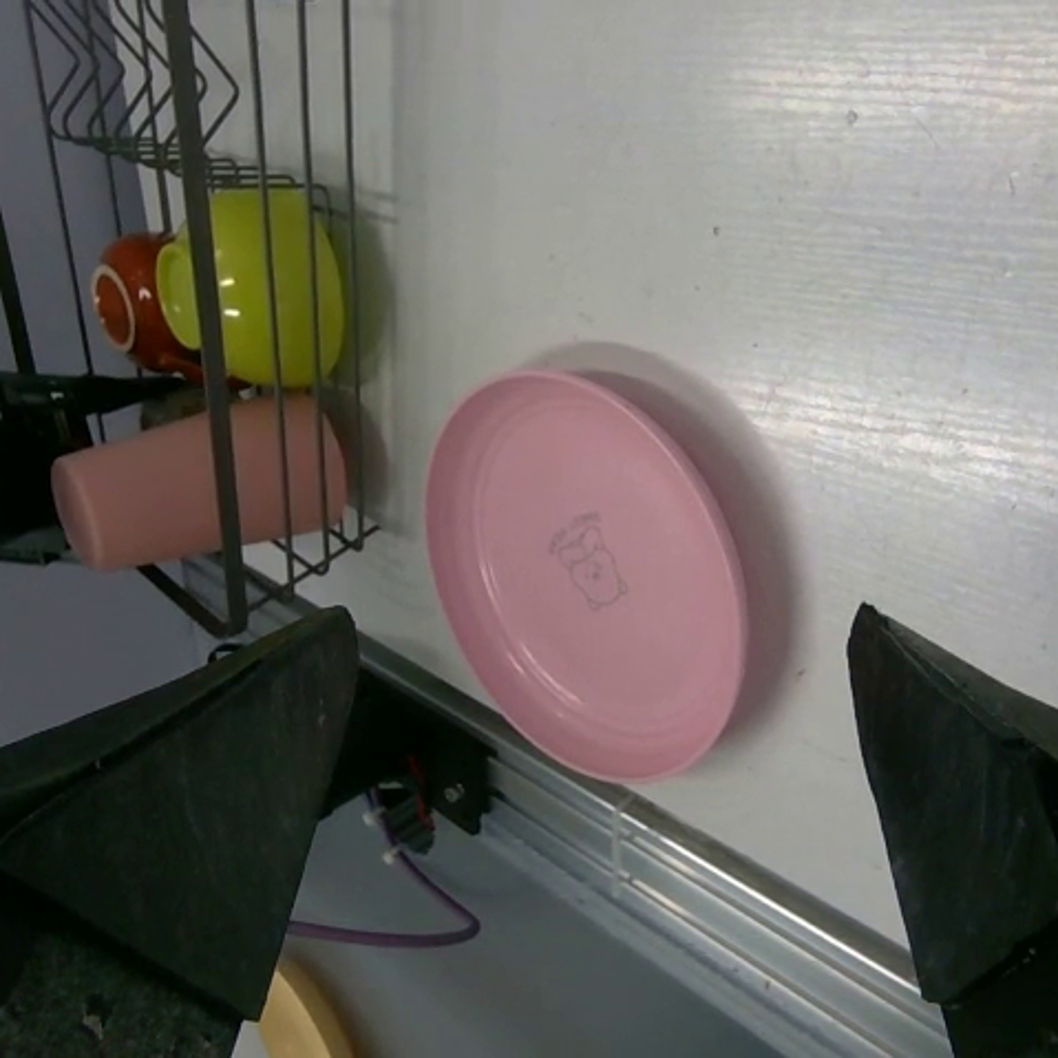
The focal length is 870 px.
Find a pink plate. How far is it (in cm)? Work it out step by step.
Location: (590, 584)
Opposite edges: (491, 383), (684, 768)
Size in pixels = √((684 - 491)² + (768 - 383)²) = 431 px
Real size ≈ 19.7 cm
Depth = focal length · real size / size in pixels = 870 · 19.7 / 431 = 39.8 cm
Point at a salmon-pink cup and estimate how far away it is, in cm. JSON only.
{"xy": [138, 504], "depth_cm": 42.8}
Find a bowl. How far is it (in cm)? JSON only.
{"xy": [266, 330], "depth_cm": 43.4}
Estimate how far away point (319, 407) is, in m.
0.48
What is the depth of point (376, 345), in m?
0.48
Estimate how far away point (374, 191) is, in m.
0.45
